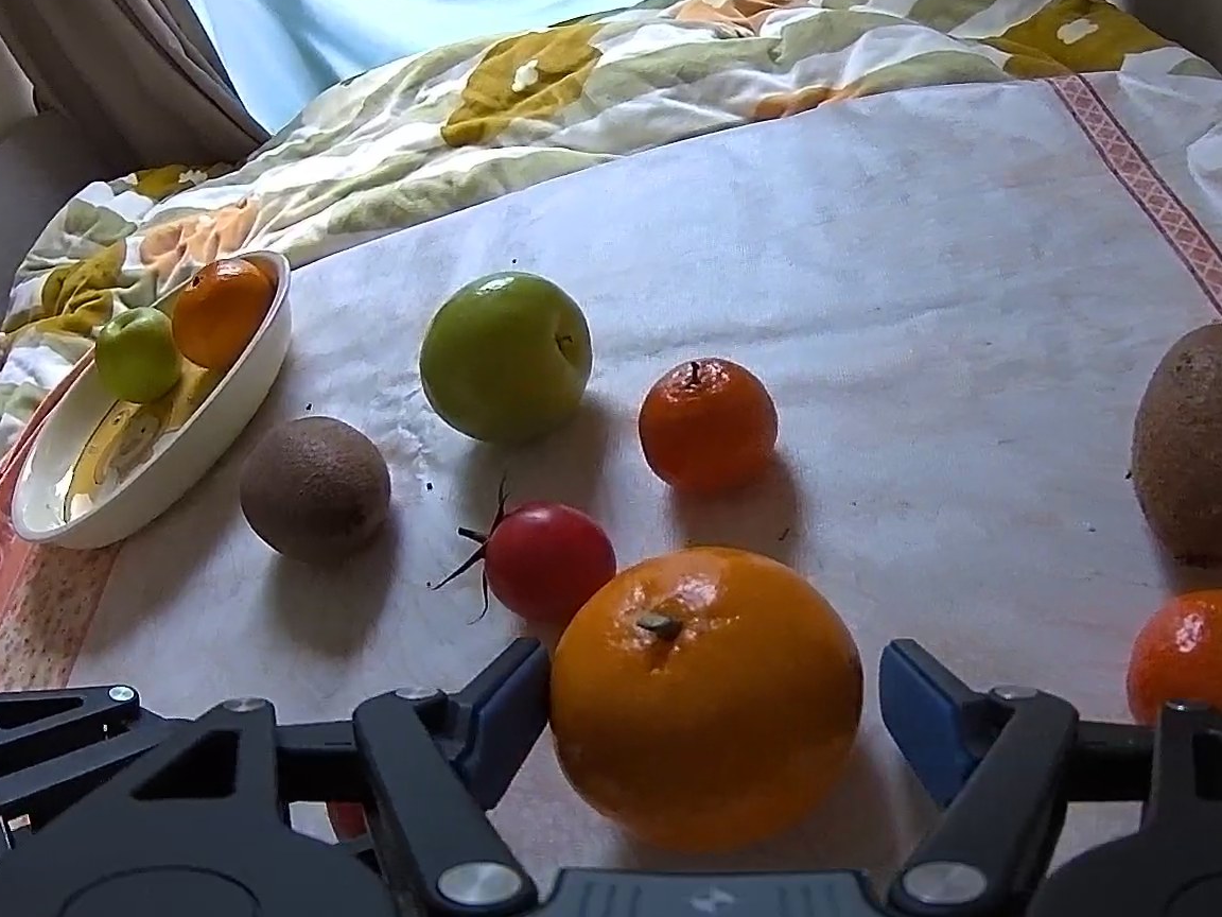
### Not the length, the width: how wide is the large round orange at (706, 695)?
about 0.051 meters

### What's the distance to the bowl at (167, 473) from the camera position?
about 0.271 meters

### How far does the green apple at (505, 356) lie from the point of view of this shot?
about 0.228 meters

